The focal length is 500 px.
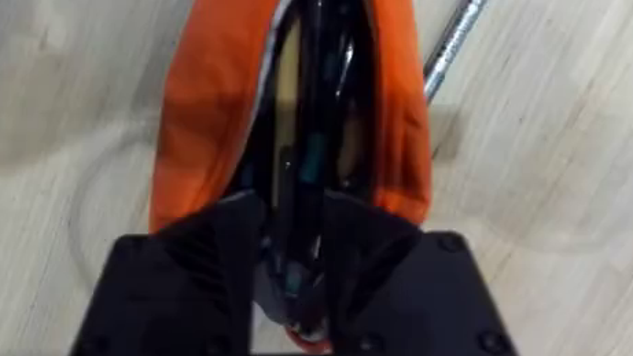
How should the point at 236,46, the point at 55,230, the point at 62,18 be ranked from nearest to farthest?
the point at 236,46 → the point at 62,18 → the point at 55,230

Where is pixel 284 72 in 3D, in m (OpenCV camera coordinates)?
(-0.015, -0.048, 0.226)

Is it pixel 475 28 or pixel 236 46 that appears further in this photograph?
pixel 475 28

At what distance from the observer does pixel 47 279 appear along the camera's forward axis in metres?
0.27

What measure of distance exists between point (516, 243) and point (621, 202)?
0.06 metres

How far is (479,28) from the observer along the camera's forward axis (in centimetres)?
26.5

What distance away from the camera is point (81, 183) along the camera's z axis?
0.27 m

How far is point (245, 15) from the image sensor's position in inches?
7.65

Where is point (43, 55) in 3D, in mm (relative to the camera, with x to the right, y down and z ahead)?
(-141, -63, 251)

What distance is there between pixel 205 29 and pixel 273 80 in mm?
43

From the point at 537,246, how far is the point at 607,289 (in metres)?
0.05

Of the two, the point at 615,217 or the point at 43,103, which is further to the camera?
the point at 615,217

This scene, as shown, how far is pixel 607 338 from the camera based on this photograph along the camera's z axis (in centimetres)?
30.5

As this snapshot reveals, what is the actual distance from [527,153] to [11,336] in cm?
30.7

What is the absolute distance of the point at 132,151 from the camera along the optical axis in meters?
0.26

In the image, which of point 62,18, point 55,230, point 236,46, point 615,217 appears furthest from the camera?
point 615,217

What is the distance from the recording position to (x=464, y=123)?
274 millimetres

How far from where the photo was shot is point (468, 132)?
275mm

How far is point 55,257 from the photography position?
27.1 centimetres

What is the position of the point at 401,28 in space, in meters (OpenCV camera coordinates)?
(0.032, -0.057, 0.192)

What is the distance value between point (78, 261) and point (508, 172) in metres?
0.24

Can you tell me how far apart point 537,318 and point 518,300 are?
0.02m

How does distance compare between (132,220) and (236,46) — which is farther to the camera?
(132,220)
